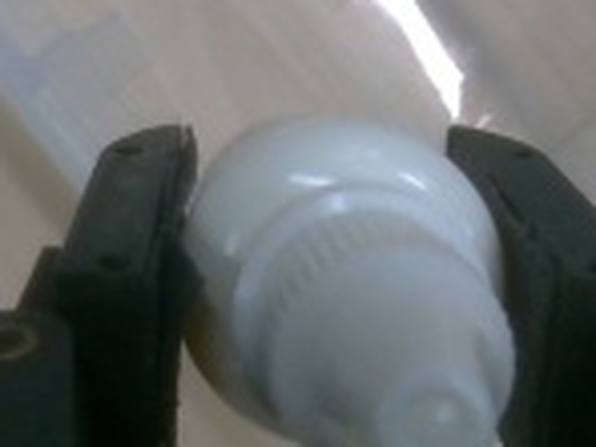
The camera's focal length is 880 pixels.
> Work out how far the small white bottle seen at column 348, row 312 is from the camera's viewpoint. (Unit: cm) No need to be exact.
7 cm
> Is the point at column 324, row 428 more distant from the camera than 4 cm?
yep
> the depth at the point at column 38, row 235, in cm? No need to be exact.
24 cm
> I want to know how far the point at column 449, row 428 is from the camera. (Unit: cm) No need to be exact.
7 cm
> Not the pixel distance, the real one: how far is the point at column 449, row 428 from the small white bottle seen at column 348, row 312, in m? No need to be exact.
0.01 m
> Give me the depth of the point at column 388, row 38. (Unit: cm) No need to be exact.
25 cm
